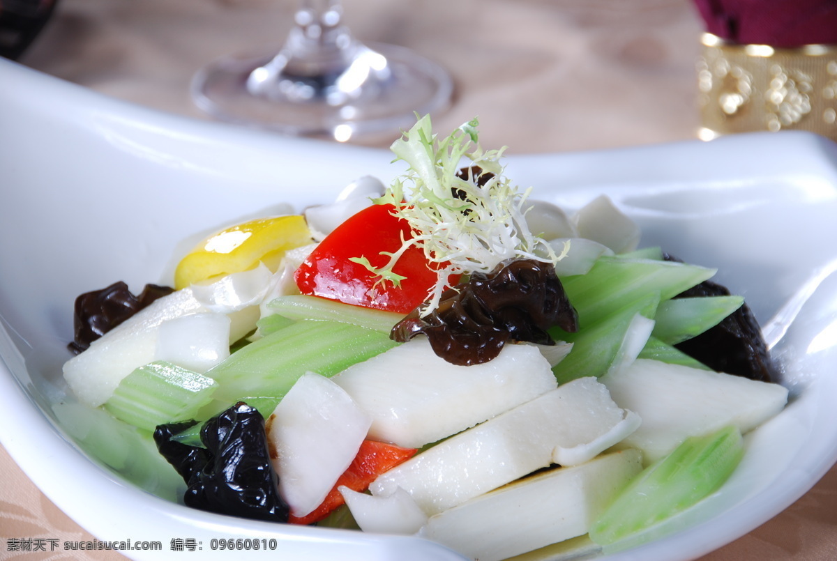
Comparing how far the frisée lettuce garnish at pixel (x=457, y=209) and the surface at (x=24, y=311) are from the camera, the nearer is the frisée lettuce garnish at pixel (x=457, y=209).
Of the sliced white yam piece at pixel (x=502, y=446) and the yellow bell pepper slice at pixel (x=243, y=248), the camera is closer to the sliced white yam piece.
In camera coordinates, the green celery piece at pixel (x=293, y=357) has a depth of 28.7 centimeters.
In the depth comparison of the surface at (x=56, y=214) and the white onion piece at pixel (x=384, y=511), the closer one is the white onion piece at pixel (x=384, y=511).
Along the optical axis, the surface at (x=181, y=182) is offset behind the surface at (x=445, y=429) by 10.4 centimeters.
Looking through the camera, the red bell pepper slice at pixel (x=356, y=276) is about 29.1 centimeters away.
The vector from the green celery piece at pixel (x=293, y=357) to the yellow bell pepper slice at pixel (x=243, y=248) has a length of 4.4 centimeters.
